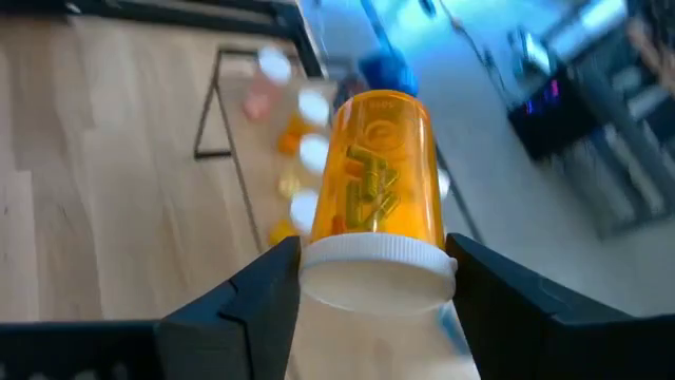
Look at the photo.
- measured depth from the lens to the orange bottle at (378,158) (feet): 0.3
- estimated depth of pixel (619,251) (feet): 8.3
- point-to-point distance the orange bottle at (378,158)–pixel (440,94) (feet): 7.8
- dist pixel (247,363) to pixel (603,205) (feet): 10.8
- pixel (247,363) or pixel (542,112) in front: pixel (247,363)
